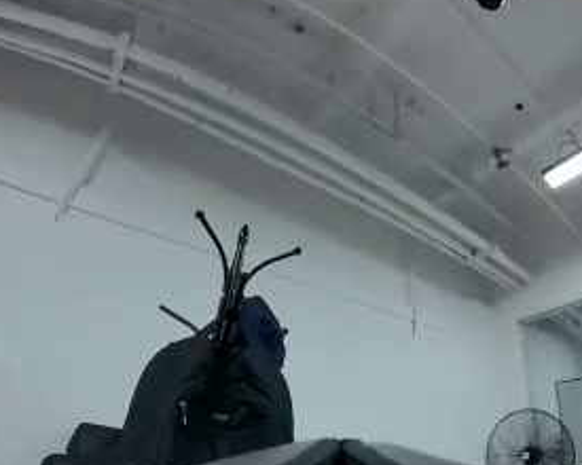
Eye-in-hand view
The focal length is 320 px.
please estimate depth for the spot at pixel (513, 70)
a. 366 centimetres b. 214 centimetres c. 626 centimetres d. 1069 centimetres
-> b
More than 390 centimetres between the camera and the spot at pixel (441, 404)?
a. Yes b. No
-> b
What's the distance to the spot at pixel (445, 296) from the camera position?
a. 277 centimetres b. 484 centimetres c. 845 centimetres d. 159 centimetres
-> a
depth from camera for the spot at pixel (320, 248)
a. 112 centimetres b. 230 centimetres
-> b
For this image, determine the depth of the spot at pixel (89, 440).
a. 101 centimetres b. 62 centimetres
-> a
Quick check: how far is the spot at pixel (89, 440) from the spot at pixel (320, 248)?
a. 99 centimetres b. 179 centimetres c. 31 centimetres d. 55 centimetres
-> b
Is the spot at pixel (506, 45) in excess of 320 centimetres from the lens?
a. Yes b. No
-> b
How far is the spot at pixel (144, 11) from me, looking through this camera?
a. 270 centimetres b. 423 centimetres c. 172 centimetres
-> c
